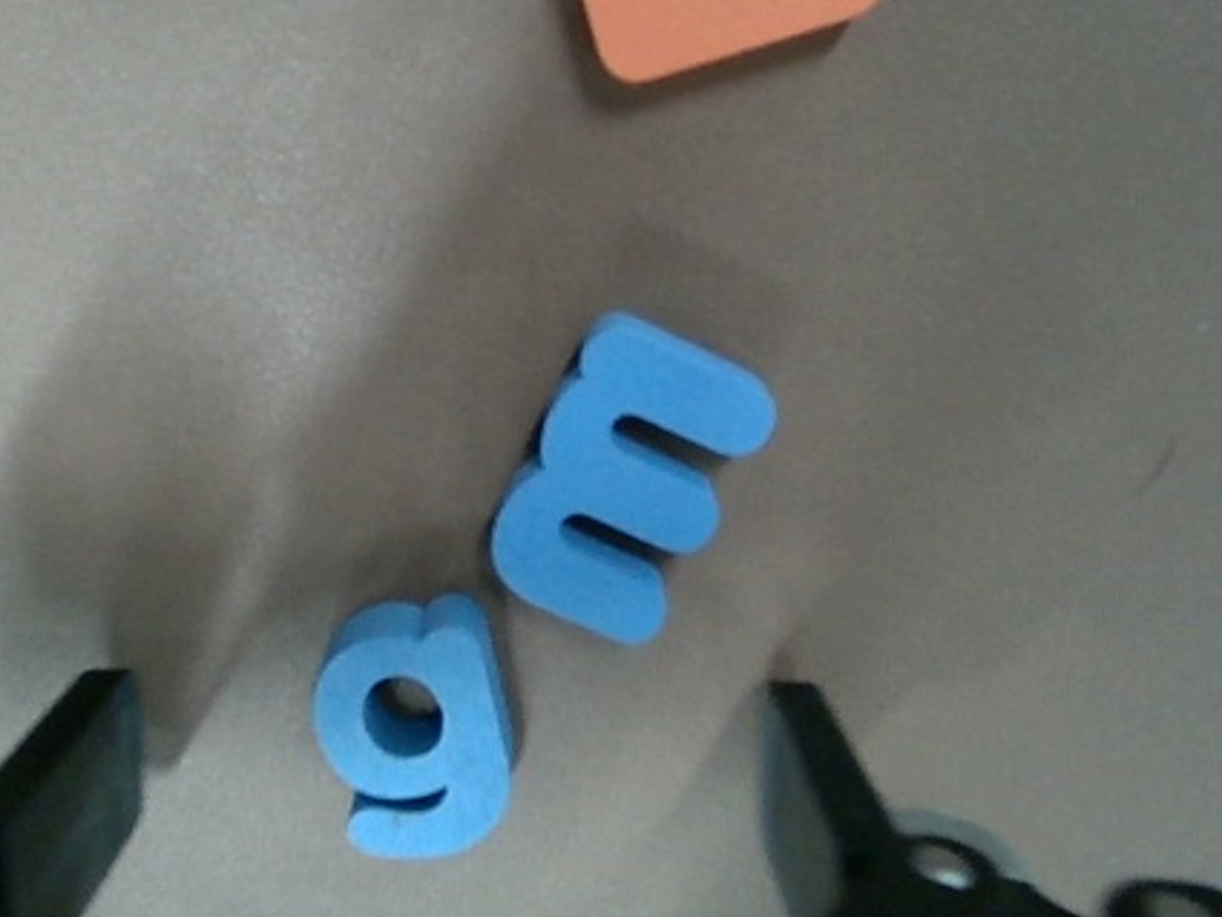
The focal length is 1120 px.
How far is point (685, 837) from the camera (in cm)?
15.2
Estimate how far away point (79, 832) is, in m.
0.131
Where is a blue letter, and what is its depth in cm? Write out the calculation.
Location: (432, 777)
Edges: (387, 606), (441, 855)
Size in pixels = √((441 - 387)² + (855 - 606)²) = 255 px
Physical size ≈ 3.4 cm
Distance from the camera = focal length · physical size / size in pixels = 1120 · 3.4 / 255 = 14.9 cm
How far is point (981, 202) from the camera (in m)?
0.130
